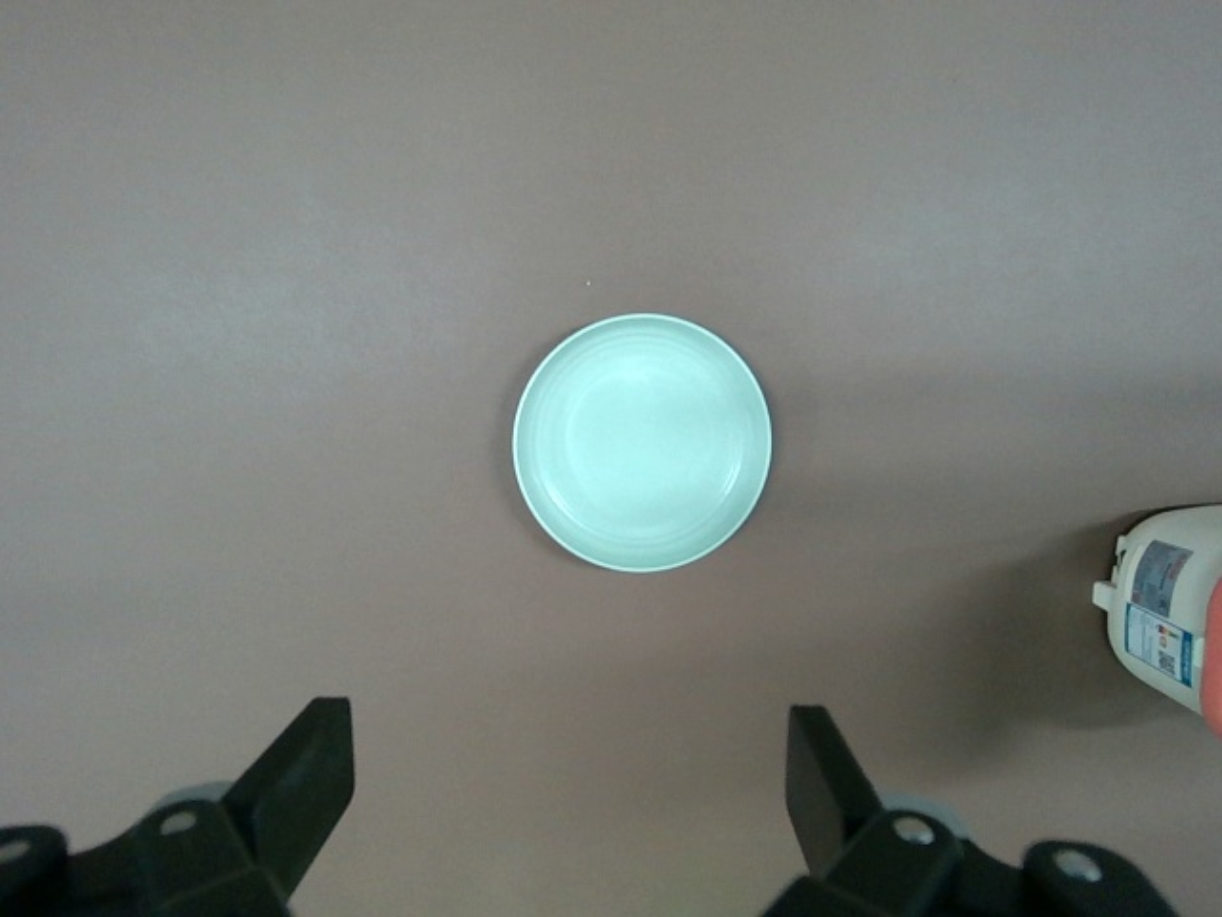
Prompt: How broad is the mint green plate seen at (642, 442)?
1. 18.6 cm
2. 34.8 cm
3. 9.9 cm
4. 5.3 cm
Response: 1. 18.6 cm

